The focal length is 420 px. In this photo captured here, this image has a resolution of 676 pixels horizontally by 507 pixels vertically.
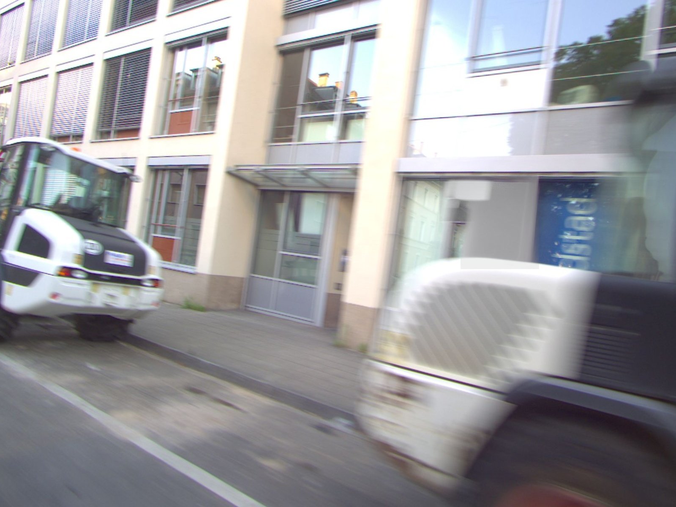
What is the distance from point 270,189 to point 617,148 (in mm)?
8685

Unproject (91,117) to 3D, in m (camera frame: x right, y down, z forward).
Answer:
(-7.53, -4.02, 13.40)

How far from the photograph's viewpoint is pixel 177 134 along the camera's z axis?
10742 mm

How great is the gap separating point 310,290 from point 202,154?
407 cm

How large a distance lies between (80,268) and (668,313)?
5.43 meters

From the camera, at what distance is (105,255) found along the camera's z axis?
522cm

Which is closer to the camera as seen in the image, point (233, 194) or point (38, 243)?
point (38, 243)

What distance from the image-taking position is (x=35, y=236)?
16.8ft

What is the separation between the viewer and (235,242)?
400 inches

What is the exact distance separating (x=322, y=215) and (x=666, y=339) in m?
8.22

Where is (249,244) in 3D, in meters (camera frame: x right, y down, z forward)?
(-2.18, -0.20, 10.49)

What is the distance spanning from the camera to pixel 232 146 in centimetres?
982

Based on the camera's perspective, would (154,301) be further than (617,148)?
Yes

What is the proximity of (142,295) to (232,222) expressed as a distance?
4.55 m

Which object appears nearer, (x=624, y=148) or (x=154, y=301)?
(x=624, y=148)

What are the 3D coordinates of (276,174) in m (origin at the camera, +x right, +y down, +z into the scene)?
(-1.37, -1.71, 9.56)

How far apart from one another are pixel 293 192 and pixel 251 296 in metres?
2.68

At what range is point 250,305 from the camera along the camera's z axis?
10458 millimetres

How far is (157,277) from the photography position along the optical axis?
19.2ft

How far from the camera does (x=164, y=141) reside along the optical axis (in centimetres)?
1109

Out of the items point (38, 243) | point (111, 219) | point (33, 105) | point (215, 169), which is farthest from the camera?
point (33, 105)

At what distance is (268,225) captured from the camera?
11093 millimetres

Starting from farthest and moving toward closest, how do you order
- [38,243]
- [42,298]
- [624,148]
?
[38,243]
[42,298]
[624,148]
